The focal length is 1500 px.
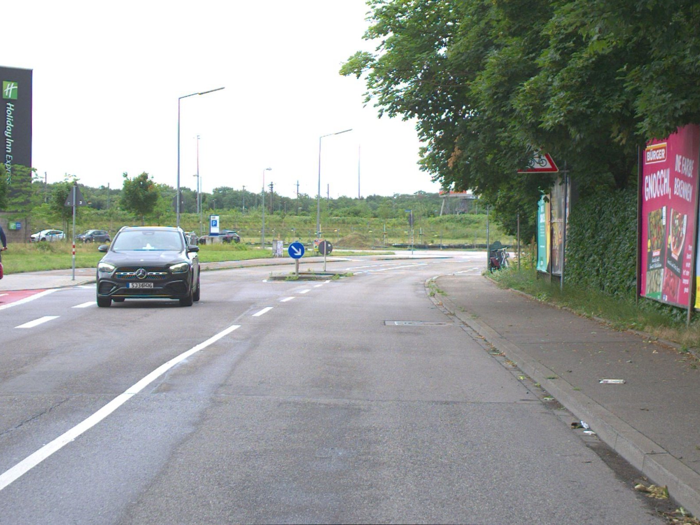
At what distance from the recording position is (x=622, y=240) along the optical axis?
27.4m

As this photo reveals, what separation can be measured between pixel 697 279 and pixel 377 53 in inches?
377

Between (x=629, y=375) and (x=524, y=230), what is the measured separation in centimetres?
3860

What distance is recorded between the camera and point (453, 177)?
31.6 m

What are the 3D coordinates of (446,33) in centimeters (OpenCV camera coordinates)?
(182, -431, 2839)

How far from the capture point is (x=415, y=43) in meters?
28.6

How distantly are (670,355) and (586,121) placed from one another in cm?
286

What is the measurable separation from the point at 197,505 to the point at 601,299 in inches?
734

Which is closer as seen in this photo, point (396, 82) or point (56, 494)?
point (56, 494)

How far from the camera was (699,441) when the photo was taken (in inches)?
404

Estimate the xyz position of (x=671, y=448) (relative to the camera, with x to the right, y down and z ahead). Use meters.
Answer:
(2.12, 1.22, 9.90)

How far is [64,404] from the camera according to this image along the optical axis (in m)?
12.5

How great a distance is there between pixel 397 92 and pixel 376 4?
75.4 inches

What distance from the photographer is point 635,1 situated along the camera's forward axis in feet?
43.1

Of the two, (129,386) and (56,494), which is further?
(129,386)

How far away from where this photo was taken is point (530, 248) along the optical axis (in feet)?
165

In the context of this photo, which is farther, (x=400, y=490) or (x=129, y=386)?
(x=129, y=386)

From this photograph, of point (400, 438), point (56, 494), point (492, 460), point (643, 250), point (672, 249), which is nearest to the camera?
point (56, 494)

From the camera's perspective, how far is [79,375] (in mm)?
14721

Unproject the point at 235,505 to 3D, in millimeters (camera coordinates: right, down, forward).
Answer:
(-629, 1330, 8249)

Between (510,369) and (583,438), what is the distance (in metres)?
5.73

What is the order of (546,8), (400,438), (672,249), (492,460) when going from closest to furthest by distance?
1. (492,460)
2. (400,438)
3. (546,8)
4. (672,249)

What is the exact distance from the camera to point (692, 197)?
21512 millimetres
